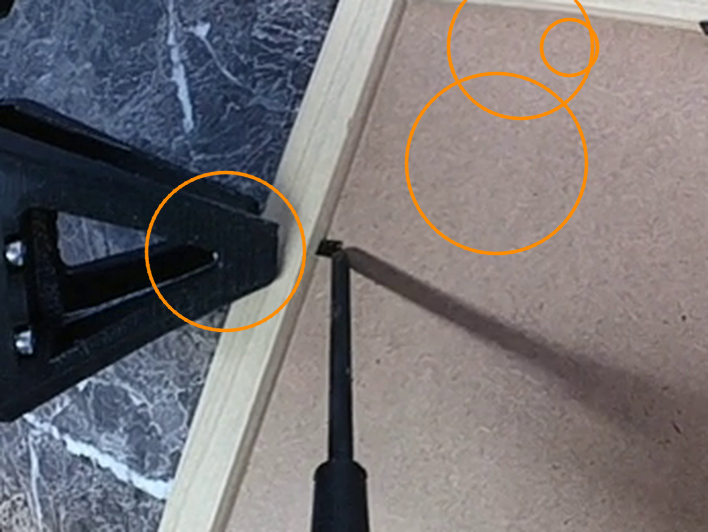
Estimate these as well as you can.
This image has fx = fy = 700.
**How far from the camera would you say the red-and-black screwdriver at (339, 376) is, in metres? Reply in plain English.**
The red-and-black screwdriver at (339, 376) sits 0.131 m from the camera.

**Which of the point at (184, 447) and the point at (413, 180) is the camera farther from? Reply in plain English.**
Comparing the point at (184, 447) with the point at (413, 180), the object at greater depth is the point at (184, 447).

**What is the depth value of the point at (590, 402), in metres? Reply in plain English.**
From where the picture was taken, the point at (590, 402) is about 0.149 m away.

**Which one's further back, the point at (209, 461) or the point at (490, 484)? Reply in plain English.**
In terms of distance to the camera, between the point at (209, 461) and the point at (490, 484) the larger belongs to the point at (209, 461).

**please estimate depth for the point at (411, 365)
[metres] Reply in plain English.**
The point at (411, 365) appears at a camera distance of 0.173 m.

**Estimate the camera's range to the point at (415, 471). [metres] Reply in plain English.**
The z-distance from the camera to the point at (415, 471) is 0.166 m.

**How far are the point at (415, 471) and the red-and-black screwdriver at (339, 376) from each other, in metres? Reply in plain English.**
The actual distance between the point at (415, 471) and the red-and-black screwdriver at (339, 376) is close to 0.049 m.

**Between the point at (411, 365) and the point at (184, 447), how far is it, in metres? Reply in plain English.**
Measured point to point, the point at (184, 447) and the point at (411, 365) are 0.086 m apart.

